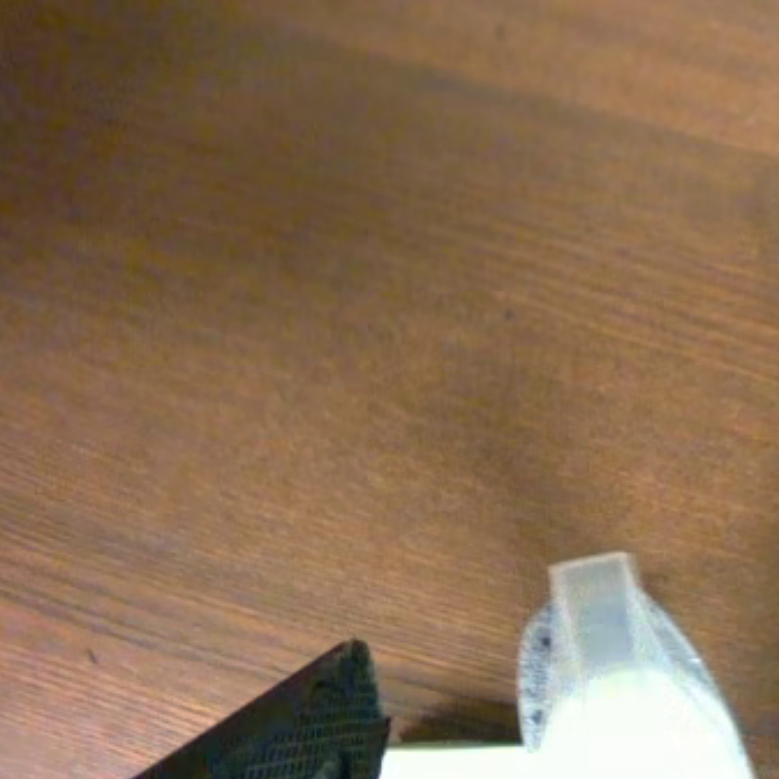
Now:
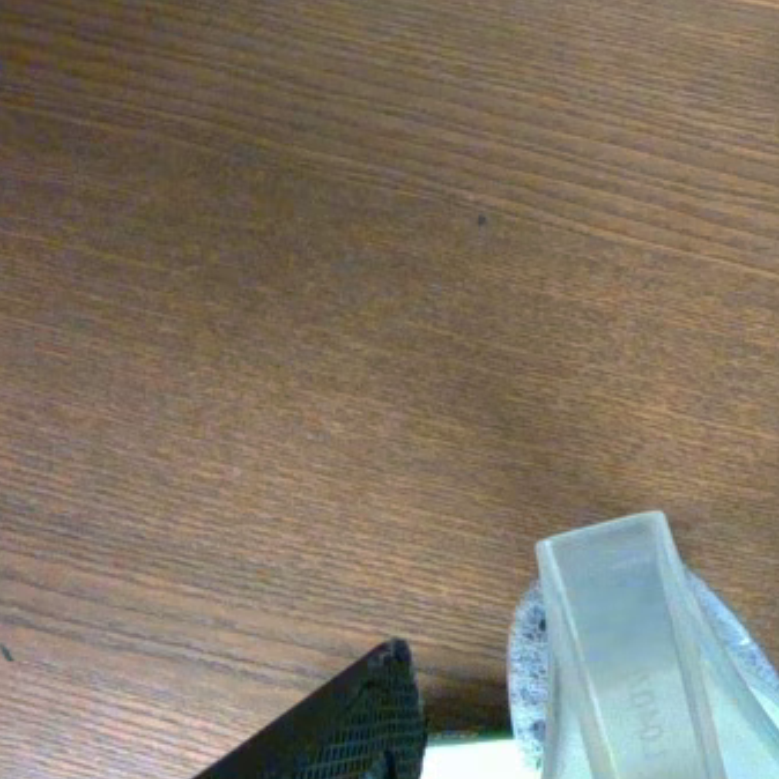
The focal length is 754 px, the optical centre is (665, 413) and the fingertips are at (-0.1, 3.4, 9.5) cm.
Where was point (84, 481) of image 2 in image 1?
[166, 516]
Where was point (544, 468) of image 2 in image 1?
[549, 523]
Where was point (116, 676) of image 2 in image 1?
[183, 681]
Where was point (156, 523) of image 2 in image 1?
[221, 553]
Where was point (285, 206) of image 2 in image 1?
[349, 296]
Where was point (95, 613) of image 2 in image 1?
[168, 627]
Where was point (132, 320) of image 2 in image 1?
[215, 382]
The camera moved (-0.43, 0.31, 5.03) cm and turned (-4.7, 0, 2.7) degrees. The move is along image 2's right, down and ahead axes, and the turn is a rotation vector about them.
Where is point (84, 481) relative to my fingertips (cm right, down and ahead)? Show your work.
In image 1: (166, 516)
Lens distortion: small
Without the rotation = (166, 516) rotated by (4.7, 0, -2.7) degrees = (174, 477)
Shift in x = 174 − 84 = 90 px
Pixels from centre = 174 − 665 = -491 px
Depth = (focal length × move right − pixels from centre × move ahead) ÷ shift = (754 × (-0.43) − (-491) × 5.03) ÷ 90 = (-324.22 − (-2469.73)) ÷ 90 = 2145.51 ÷ 90 = 23.8 cm
Right of the camera ≈ -18.6 cm
Down from the camera ≈ 2.2 cm
From the fingertips = (right, down, depth) − fingertips = (-18.6, 2.2, 23.8) − (-0.1, 3.4, 9.5) = (-18.5, -1.2, 14.3) cm
If I closed now, would that point be between the fingertips? no
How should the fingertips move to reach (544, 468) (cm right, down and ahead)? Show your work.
In image 1: (549, 523)
Lens distortion: small
Without the rotation = (549, 523) rotated by (4.7, 0, -2.7) degrees = (554, 466)
Shift in x = 554 − 544 = 10 px
Pixels from centre = 554 − 665 = -111 px
Depth = (focal length × move right − pixels from centre × move ahead) ÷ shift = (754 × (-0.43) − (-111) × 5.03) ÷ 10 = (-324.22 − (-558.33)) ÷ 10 = 234.11 ÷ 10 = 23.4 cm
Right of the camera = (x − centre x) × depth ÷ focal length = (544 − 665) × 23.4 ÷ 754 = -3.8 cm
Down from the camera = (y − centre y) × depth ÷ focal length = (468 − 413) × 23.4 ÷ 754 = 1.7 cm
From the fingertips = (right, down, depth) − fingertips = (-3.8, 1.7, 23.4) − (-0.1, 3.4, 9.5) = (-3.7, -1.7, 13.9) cm
If I closed now, would that point be between the fingertips? no
